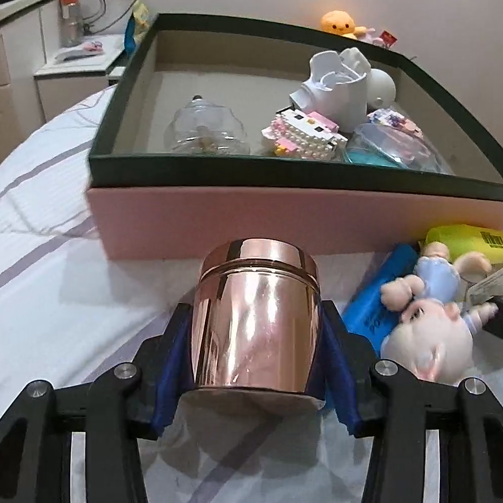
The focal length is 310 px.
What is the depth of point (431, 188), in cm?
13.3
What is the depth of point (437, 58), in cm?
116.8
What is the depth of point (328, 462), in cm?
9.3
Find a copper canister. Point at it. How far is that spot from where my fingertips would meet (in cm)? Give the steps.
Where the fingertips would meet: pixel (251, 311), depth ≈ 13.1 cm
Copper canister: pixel (258, 300), depth ≈ 9.2 cm
Forward = object depth - fingertip depth = 9.2 - 13.1 = -3.9 cm
Right of the fingertips ≈ 0.2 cm
Down from the fingertips ≈ -1.4 cm
Total distance = √(forward² + right² + down²) = √((-3.9)² + 0.2² + (-1.4)²) = 4.1 cm
